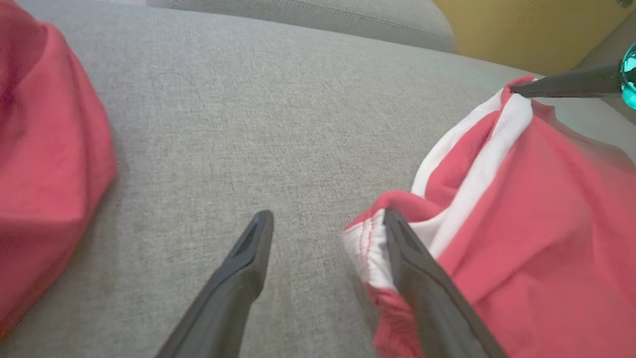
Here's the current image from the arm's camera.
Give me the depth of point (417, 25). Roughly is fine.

50 centimeters

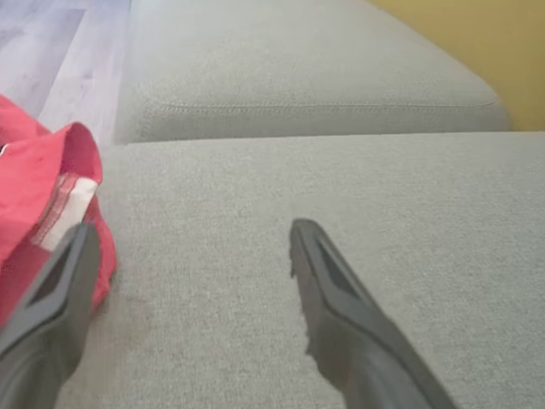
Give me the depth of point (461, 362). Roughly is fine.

29 centimeters

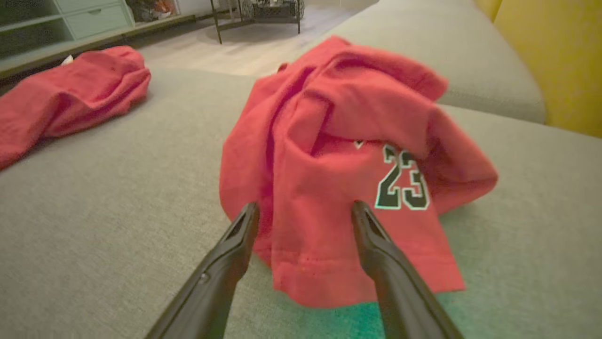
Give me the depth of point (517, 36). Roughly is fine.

63 centimeters

